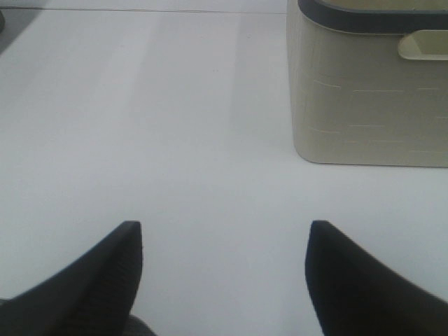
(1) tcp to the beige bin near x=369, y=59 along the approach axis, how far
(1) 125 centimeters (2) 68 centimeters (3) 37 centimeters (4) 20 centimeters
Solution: (4) 20 centimeters
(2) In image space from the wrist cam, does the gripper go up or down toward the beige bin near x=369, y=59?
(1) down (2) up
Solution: (2) up
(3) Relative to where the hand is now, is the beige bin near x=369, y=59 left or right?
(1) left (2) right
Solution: (2) right
